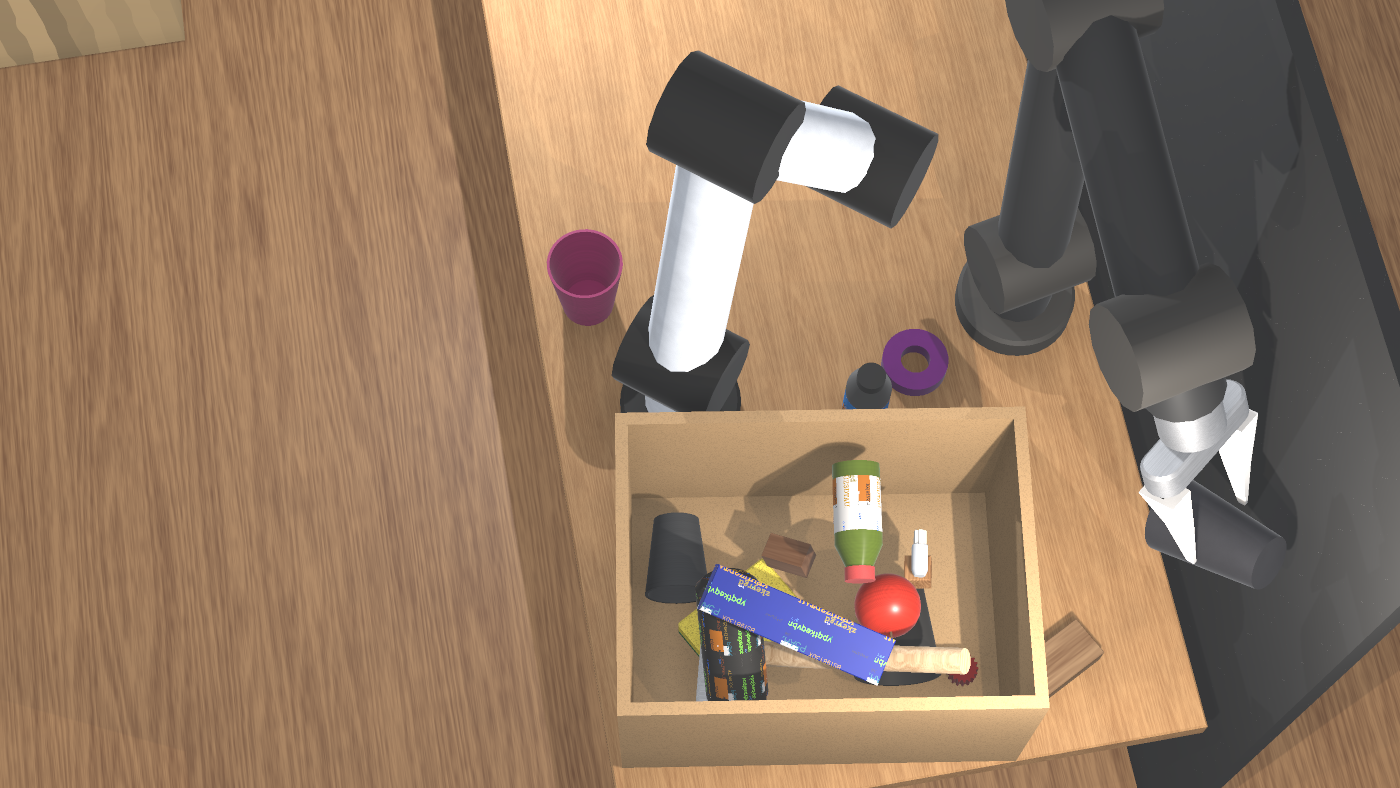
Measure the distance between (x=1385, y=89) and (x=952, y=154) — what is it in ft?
3.52

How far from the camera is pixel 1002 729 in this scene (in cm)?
214.7

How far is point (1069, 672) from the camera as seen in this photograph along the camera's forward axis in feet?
7.48

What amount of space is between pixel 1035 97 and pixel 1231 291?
0.957 feet

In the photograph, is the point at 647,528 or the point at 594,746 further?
the point at 594,746

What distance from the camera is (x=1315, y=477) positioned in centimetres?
205.3

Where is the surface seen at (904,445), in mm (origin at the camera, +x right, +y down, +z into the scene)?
(205, 52, 2242)

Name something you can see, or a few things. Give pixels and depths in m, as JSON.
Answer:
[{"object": "cup", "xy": [585, 274], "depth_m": 2.456}, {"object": "bottle", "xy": [868, 388], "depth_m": 2.315}]

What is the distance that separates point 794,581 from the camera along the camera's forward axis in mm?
2341

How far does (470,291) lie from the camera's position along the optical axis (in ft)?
10.39

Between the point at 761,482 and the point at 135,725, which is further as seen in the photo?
the point at 135,725

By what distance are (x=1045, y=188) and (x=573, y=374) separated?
1.864 feet

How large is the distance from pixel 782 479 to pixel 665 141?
50.4 centimetres

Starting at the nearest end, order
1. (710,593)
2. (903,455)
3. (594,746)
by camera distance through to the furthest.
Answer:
(710,593), (903,455), (594,746)

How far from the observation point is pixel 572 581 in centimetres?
301.0

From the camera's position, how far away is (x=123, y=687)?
294.9cm

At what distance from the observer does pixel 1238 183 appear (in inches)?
83.89

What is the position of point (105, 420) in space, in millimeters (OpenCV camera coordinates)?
(-820, 37, 3089)
